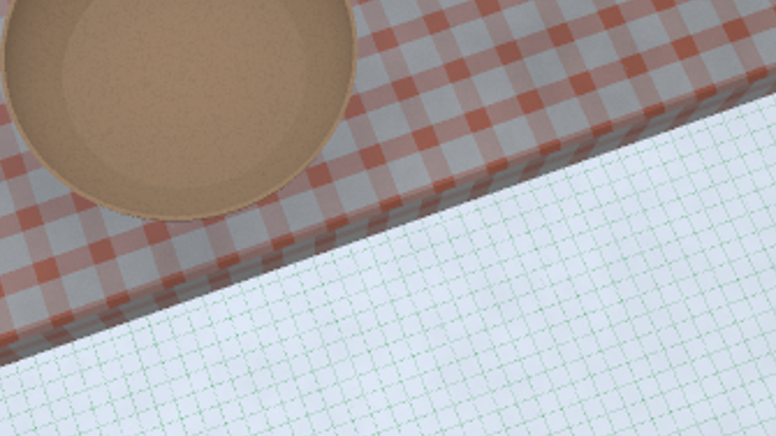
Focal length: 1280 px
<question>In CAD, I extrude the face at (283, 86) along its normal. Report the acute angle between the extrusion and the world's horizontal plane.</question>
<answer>About 90°</answer>
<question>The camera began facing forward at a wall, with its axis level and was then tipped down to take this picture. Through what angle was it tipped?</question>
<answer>About 74°</answer>
